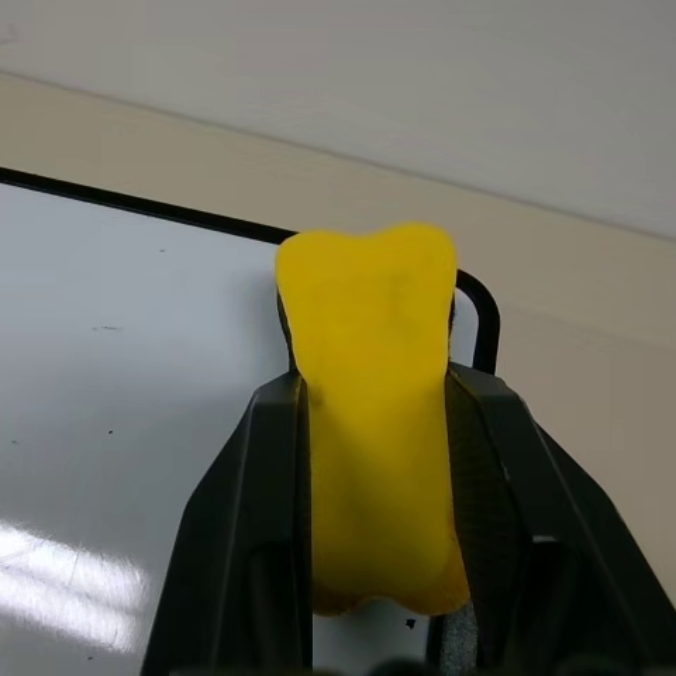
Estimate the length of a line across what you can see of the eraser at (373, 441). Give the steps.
Actual size ≈ 6.7 cm
Edge pixels: (365, 234), (380, 599)
Size in the image = √((380 − 365)² + (599 − 234)²) = 365 px
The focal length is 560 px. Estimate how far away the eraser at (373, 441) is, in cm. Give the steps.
Depth = focal length × actual size / size in the image = 560 × 6.7 / 365 = 10.3 cm
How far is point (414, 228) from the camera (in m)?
0.11
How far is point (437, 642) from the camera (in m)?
0.10
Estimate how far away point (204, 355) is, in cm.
12.6
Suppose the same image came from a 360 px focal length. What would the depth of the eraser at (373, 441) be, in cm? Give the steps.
Depth = focal length × actual size / size in the image = 360 × 6.7 / 365 = 6.6 cm
